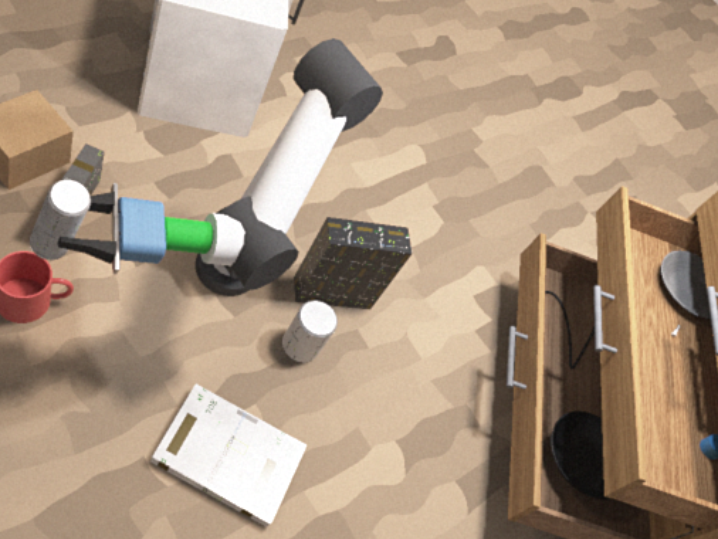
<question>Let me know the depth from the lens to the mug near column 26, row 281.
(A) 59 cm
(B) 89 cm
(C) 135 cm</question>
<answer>(C) 135 cm</answer>
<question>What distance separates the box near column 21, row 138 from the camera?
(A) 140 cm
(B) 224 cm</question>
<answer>(A) 140 cm</answer>
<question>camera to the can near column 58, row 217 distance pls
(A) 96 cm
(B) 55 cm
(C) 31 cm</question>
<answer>(A) 96 cm</answer>
